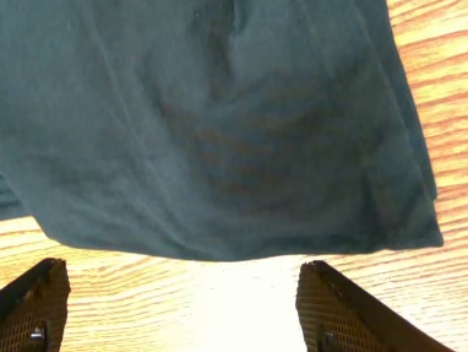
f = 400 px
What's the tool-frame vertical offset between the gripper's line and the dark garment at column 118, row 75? Up 0.014 m
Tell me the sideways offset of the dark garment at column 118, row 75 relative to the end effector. Left 0.033 m
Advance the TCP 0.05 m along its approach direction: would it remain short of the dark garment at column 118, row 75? Yes
